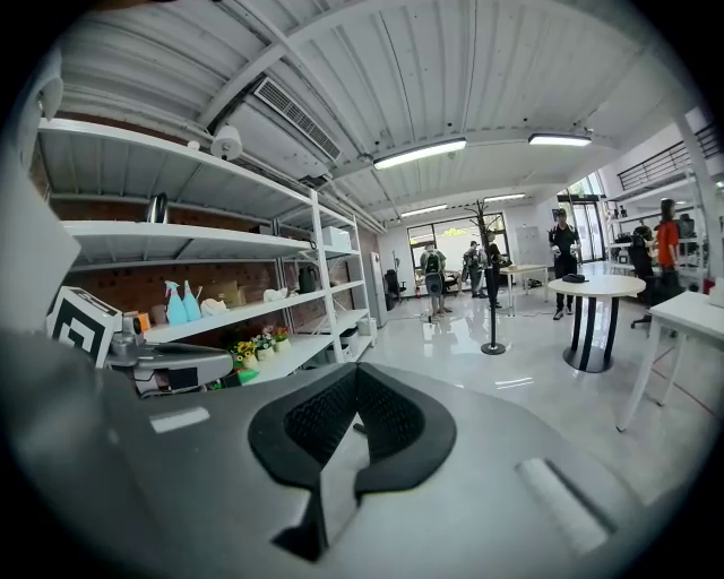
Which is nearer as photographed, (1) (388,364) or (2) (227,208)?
(2) (227,208)

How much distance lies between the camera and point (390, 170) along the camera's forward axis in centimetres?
268.1

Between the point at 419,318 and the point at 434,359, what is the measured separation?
176.4 cm

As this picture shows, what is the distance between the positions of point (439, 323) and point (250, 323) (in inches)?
113.64

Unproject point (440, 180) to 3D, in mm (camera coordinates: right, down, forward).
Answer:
(1734, -2251, 3115)

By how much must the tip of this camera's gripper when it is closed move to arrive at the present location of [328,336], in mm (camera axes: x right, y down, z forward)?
(-266, 399, 1367)

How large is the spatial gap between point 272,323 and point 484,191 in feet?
16.70

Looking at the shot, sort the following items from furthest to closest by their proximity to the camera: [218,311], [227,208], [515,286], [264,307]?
1. [515,286]
2. [227,208]
3. [264,307]
4. [218,311]

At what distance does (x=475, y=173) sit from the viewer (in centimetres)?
276.4

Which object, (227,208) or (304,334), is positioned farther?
(304,334)

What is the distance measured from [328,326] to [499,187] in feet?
15.08

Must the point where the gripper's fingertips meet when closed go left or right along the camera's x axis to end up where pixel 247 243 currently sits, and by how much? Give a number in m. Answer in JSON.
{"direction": "left", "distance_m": 0.633}

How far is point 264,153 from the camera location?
1.38 meters

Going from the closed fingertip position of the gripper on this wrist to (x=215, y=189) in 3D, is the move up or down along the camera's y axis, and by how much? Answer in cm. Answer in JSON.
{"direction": "up", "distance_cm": 70.7}

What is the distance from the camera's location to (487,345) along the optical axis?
171.6cm

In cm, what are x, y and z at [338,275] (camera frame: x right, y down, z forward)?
(-37.7, -19.1, 311.4)

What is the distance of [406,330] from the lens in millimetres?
2884

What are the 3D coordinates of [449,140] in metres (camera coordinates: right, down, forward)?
(1.050, -1.687, 1.497)

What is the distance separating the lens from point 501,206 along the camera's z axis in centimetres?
411.4

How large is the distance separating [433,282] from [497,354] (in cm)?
185.8

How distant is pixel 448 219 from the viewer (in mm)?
4780

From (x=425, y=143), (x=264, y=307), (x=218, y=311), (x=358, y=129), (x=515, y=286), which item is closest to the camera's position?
(x=218, y=311)

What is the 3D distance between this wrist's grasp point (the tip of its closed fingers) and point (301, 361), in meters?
1.12

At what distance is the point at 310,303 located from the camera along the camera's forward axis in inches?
88.08

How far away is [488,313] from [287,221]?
143.49 inches

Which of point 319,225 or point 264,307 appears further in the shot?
point 319,225

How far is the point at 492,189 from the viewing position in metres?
3.06
